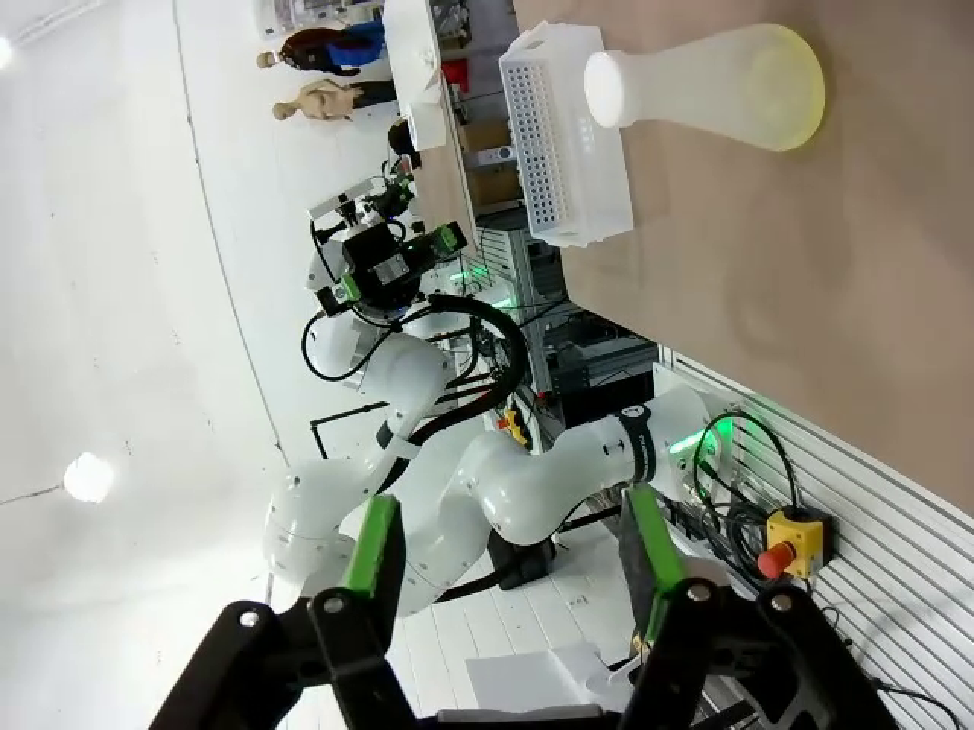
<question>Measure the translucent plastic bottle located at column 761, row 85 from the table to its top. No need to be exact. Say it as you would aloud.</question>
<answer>seventeen centimetres</answer>
